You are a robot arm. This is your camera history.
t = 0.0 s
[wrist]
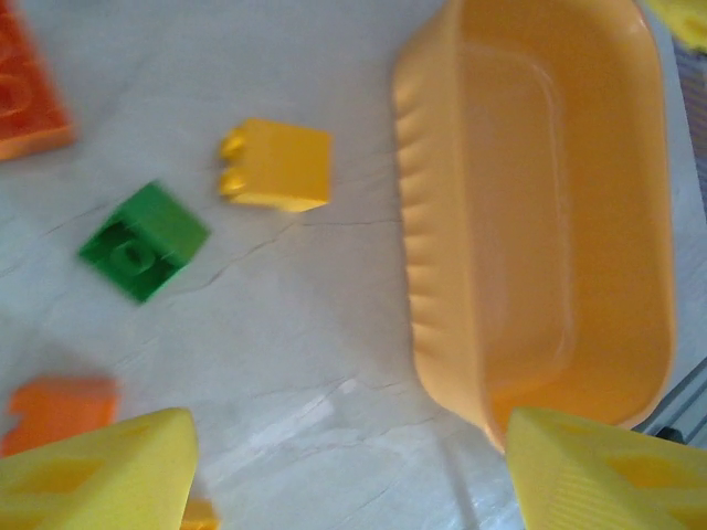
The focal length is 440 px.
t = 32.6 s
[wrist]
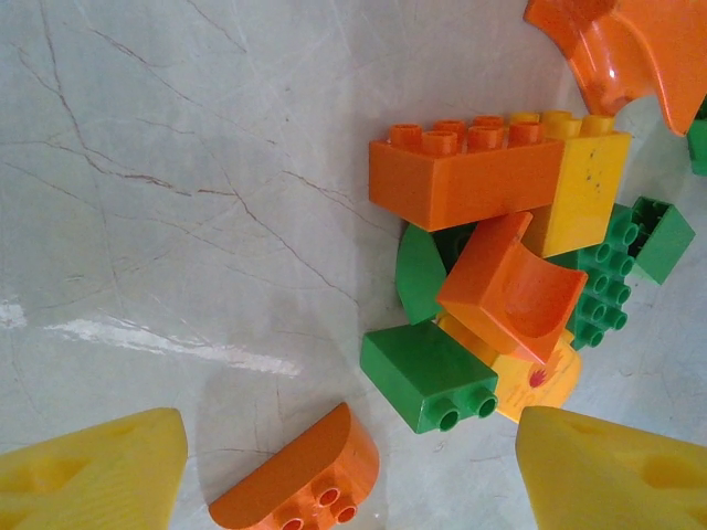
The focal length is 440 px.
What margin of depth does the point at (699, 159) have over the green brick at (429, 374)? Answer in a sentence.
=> The point at (699, 159) is more remote from the camera than the green brick at (429, 374) by 7.2 cm.
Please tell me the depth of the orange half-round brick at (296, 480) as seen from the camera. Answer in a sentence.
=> Judging by eye, the orange half-round brick at (296, 480) is 15.3 cm from the camera.
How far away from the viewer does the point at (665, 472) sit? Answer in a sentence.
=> Relative to the camera, the point at (665, 472) sits at a depth of 7.0 cm.
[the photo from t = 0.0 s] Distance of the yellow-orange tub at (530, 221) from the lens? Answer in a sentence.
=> From the lens, the yellow-orange tub at (530, 221) is about 29.4 cm away.
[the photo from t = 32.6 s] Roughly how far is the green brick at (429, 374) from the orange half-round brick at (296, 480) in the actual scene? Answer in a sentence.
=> A straight line from the green brick at (429, 374) to the orange half-round brick at (296, 480) would be 6.2 cm long.
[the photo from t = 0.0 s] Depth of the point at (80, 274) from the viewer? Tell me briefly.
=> The point at (80, 274) is at a depth of 17.2 cm.
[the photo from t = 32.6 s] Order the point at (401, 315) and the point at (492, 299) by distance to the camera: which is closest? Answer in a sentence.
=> Looking at the point at (401, 315) and the point at (492, 299), the camera sits closer to the point at (492, 299).
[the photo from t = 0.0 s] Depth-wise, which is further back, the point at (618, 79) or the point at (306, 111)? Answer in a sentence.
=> Between the point at (618, 79) and the point at (306, 111), the more distant from the lens is the point at (618, 79).
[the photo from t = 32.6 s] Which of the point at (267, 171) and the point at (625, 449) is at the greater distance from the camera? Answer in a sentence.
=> Checking the point at (267, 171) against the point at (625, 449), the farther from the camera turns out to be the point at (267, 171).
